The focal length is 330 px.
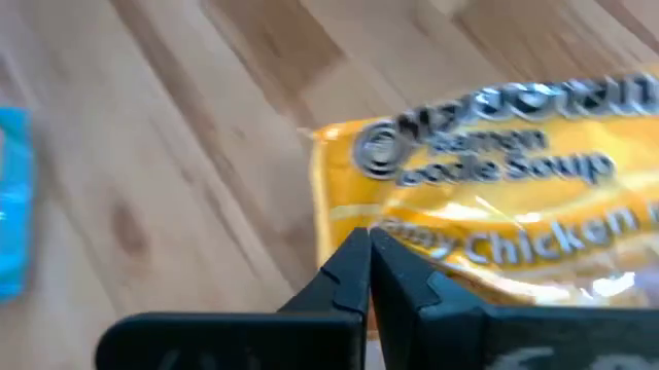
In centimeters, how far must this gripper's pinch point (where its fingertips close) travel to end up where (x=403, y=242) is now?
1.2

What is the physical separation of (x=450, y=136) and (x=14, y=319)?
0.895 ft

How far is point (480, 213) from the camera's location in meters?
0.107

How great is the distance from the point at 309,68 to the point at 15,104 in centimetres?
21.0

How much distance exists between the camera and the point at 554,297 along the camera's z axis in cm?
10.4

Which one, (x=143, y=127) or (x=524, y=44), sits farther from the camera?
(x=143, y=127)

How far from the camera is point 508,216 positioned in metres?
0.106

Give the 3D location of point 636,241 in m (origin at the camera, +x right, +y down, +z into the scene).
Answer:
(0.093, 0.017, 0.102)

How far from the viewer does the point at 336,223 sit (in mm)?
123

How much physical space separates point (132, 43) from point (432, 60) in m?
0.176

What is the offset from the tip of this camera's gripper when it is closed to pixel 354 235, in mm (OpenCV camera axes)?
(-5, -4, -12)

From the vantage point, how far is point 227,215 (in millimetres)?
171

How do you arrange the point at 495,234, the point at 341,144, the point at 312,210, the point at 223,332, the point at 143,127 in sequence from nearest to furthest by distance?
1. the point at 223,332
2. the point at 495,234
3. the point at 341,144
4. the point at 312,210
5. the point at 143,127

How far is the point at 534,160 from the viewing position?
10.5 centimetres

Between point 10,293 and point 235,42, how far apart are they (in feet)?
0.622

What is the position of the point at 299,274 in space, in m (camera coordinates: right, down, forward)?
(-0.017, 0.042, 0.157)

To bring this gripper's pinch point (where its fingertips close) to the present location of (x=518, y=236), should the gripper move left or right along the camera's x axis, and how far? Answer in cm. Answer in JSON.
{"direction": "right", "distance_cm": 4.7}

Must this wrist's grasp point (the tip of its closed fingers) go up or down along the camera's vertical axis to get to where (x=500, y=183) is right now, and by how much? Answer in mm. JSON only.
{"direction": "up", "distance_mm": 19}

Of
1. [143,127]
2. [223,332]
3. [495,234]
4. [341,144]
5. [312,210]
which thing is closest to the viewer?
[223,332]

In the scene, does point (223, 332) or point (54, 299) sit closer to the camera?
point (223, 332)

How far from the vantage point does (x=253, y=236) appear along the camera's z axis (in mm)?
166

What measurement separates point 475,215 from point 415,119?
0.126 ft

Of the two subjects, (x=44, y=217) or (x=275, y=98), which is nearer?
(x=275, y=98)

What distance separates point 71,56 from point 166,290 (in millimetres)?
165

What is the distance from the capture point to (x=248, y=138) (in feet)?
0.563

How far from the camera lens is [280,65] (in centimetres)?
17.0

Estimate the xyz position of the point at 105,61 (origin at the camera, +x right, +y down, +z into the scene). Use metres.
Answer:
(-0.142, -0.077, 0.204)
